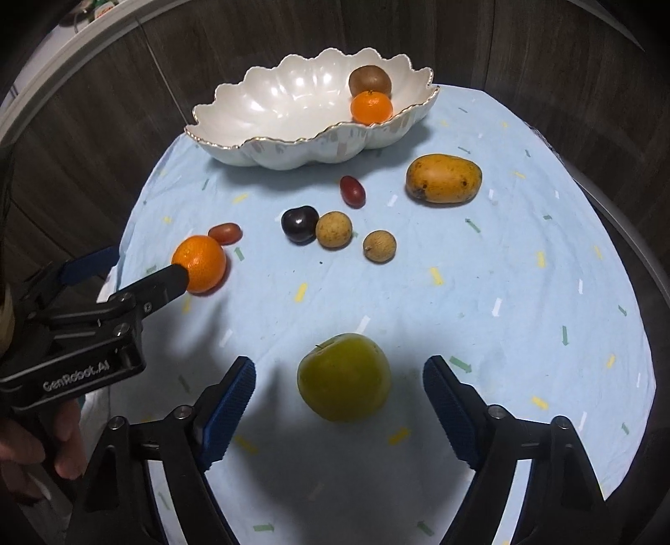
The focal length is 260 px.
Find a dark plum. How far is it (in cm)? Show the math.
Location: (300, 224)
Edges: (281, 225), (316, 225)
Span in pixels = 316 - 281 = 35 px
Real span: about 2.6 cm
Distance from the camera = focal length * real span / span in pixels = 260 * 2.6 / 35 = 19.3 cm
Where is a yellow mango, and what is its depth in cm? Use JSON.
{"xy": [443, 178], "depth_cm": 17.5}
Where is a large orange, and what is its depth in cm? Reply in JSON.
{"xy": [199, 263], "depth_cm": 16.5}
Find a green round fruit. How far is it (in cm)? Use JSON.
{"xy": [344, 377], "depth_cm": 11.0}
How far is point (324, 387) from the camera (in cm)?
11.2
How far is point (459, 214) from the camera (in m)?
0.193
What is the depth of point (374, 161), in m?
0.231
